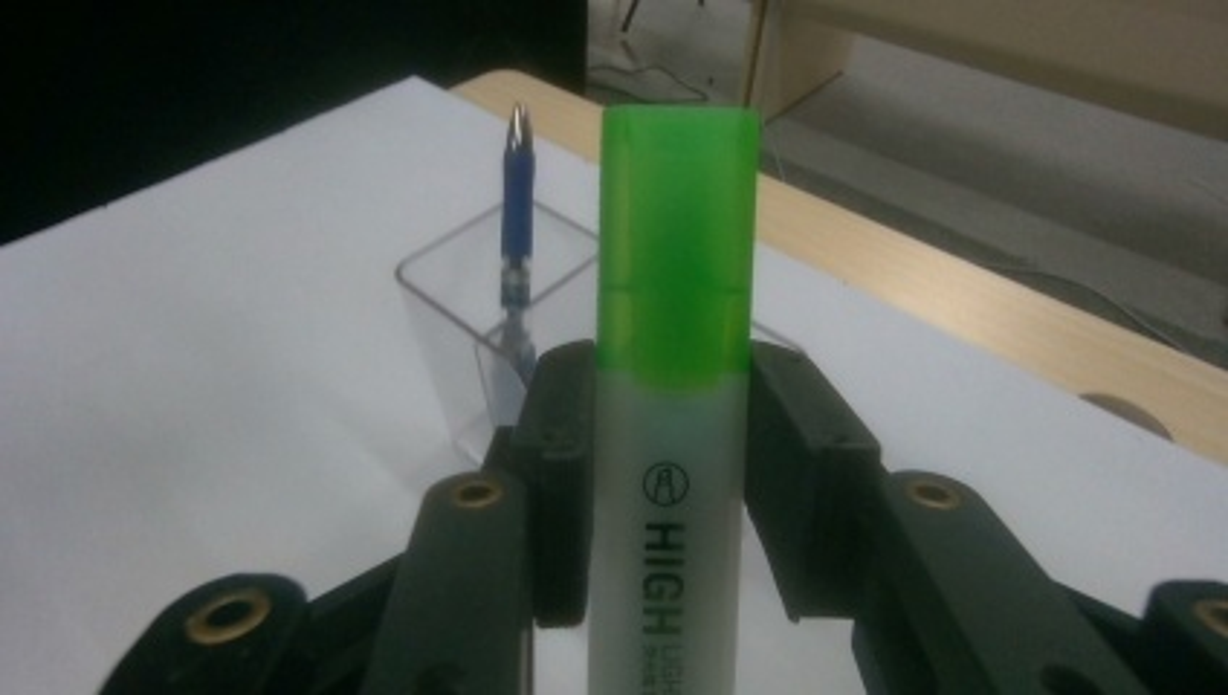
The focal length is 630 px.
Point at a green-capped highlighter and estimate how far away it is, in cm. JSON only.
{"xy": [679, 152], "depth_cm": 7.6}
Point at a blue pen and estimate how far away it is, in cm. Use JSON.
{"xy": [514, 218], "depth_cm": 23.0}
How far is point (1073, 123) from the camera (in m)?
1.871
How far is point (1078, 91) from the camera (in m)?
1.249
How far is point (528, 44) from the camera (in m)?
1.223
